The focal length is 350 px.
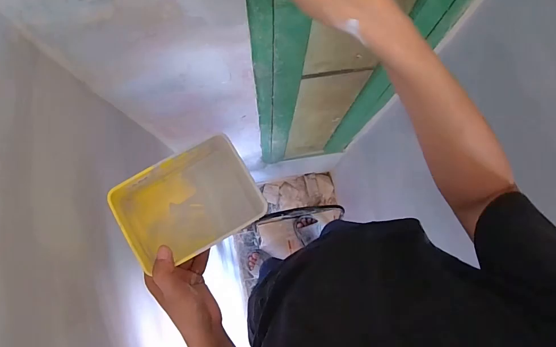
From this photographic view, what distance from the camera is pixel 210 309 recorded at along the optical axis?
0.397 meters

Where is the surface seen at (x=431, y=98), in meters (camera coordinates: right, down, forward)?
(0.124, -0.059, 0.258)

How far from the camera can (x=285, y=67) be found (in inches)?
26.65

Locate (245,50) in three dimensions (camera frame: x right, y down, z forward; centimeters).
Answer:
(-5.1, -20.2, 54.6)

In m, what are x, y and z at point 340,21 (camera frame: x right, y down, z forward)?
(0.046, -0.109, 0.232)

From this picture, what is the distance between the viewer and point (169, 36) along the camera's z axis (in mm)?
449

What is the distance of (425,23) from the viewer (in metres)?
0.561

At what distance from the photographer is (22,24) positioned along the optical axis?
30.9cm

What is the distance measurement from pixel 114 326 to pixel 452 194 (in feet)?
1.587

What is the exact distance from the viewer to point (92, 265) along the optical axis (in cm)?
42.8

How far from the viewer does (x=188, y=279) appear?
1.387ft

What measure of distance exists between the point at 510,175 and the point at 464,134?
0.098 metres

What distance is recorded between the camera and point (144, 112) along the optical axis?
0.717m

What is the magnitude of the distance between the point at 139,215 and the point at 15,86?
0.226m

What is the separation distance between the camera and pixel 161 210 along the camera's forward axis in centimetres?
42.5
